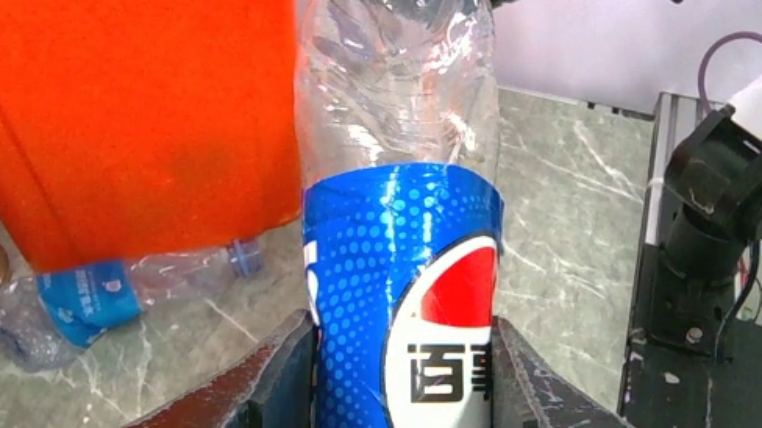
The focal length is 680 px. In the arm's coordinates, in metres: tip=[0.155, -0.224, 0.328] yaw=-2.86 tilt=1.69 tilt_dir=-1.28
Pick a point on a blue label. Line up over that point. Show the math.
Blue label: at (110, 300)
Spot straight below the gripper: (406, 328)
Offset right in the picture: about -0.221 m
Offset up in the picture: about 0.229 m
Picture right, in the arm's axes = (cos(yaw), sin(yaw)) = (cos(-2.86), sin(-2.86)) = (-0.961, -0.278)
Picture up, in the arm's axes = (-sin(yaw), cos(yaw)) = (0.278, -0.961)
Move = offset right * picture right + offset up * picture up = -0.221 * (-0.961, -0.278) + 0.229 * (0.278, -0.961) = (0.276, -0.159) m
Target = tip + move = (0.155, -0.224) + (0.276, -0.159) = (0.431, -0.383) m
Length of the move = sqrt(0.276^2 + (-0.159)^2) = 0.319 m
Lined up already (within 0.02 m)? 0.319 >= 0.02, so no
